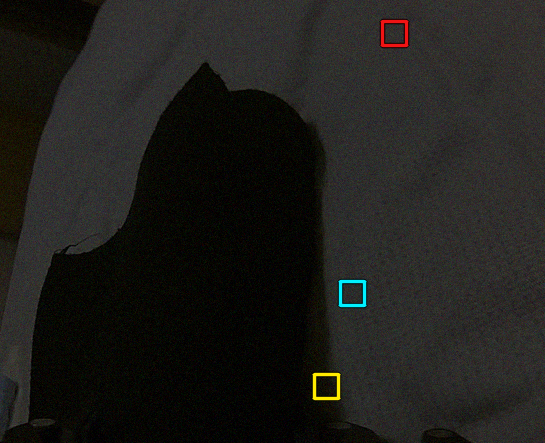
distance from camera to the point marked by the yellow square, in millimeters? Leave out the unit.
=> 142
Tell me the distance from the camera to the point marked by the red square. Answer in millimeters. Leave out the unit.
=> 184
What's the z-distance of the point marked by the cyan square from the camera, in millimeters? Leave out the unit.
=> 151
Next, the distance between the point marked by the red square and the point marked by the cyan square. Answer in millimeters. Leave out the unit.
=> 115
